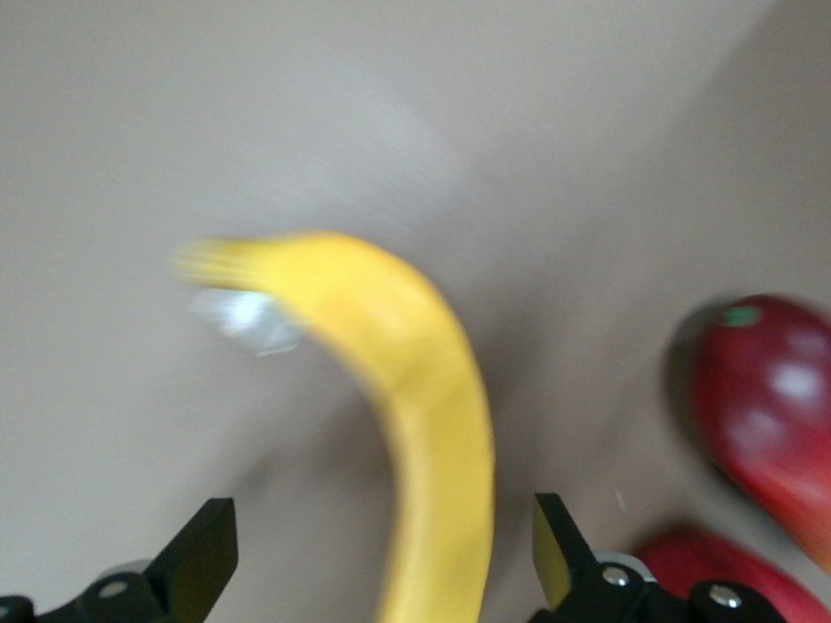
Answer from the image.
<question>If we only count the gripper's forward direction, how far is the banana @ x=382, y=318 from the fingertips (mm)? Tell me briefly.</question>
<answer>10 mm from the fingertips.</answer>
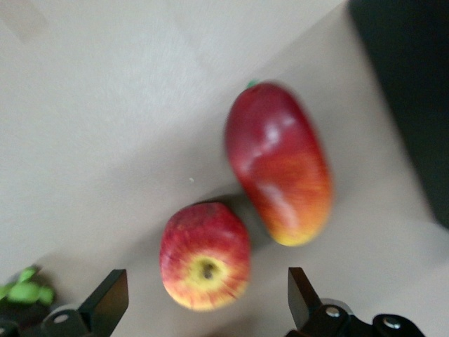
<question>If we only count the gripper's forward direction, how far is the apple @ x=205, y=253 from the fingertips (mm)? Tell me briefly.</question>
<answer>8 mm from the fingertips.</answer>
